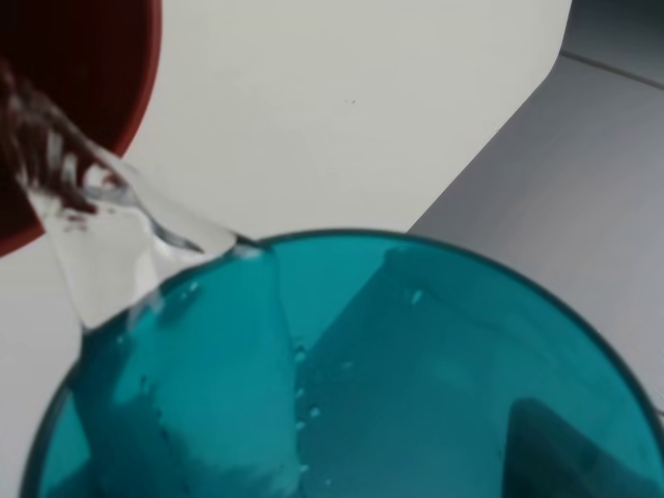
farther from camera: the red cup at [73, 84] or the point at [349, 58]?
the point at [349, 58]
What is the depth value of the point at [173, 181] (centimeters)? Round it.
approx. 27 cm
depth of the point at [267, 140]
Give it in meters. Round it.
approx. 0.31 m
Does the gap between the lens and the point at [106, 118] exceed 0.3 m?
no
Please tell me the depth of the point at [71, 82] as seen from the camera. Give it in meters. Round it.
approx. 0.14 m
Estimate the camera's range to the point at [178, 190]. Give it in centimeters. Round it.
approx. 27 cm
